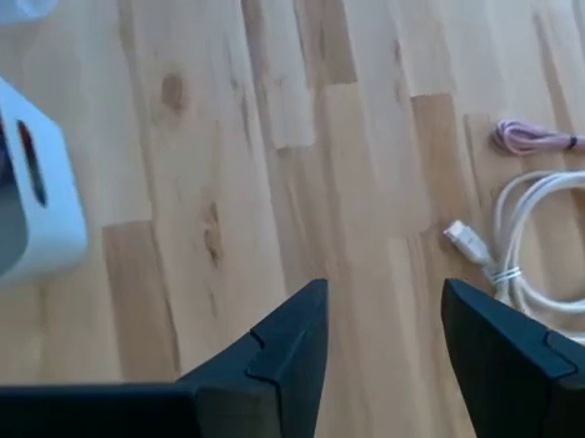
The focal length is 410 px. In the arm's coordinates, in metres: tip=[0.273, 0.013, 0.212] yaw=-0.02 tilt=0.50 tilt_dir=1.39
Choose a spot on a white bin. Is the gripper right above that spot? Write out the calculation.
White bin: at (15, 228)
Where the gripper would land: (340, 285)
Offset right in the image: about -0.244 m
Offset up in the image: about 0.040 m
Image right, in the arm's axes = (cos(yaw), sin(yaw)) = (cos(-0.02), sin(-0.02)) = (1.000, -0.020)
Image up, in the arm's axes = (-sin(yaw), cos(yaw)) = (0.020, 1.000)
Move = offset right * image right + offset up * image up = -0.244 * (1.000, -0.020) + 0.040 * (0.020, 1.000) = (-0.243, 0.045) m
Target = tip + move = (0.273, 0.013) + (-0.243, 0.045) = (0.030, 0.058) m
Distance to move = sqrt((-0.243)^2 + 0.045^2) = 0.247 m
Lined up (within 0.02 m)? 0.247 >= 0.02, so no
